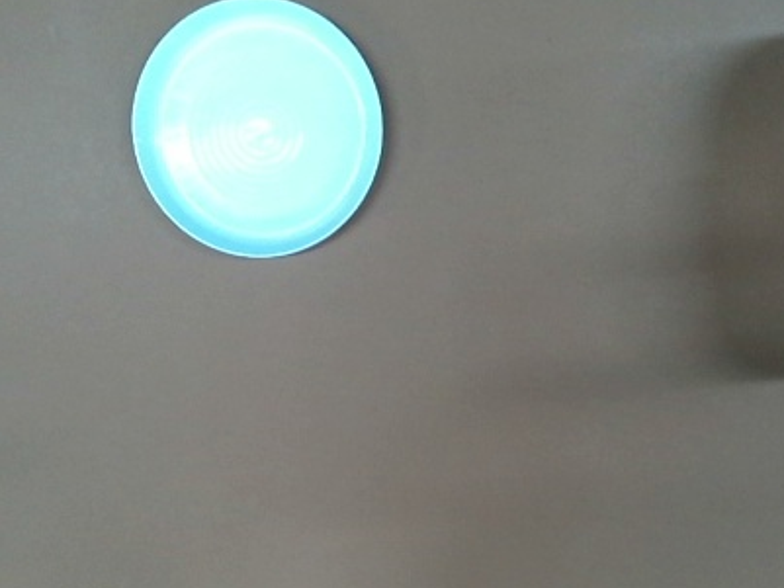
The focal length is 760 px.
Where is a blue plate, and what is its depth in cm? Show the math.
Location: (259, 110)
Opposite edges: (167, 36), (348, 217)
Apparent span = √((348 - 167)² + (217 - 36)²) = 256 px
Physical span ≈ 18.4 cm
Depth = focal length · physical span / apparent span = 760 · 18.4 / 256 = 54.6 cm
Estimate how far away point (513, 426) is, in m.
0.614
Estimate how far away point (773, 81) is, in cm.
55.1
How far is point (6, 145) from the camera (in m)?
0.580
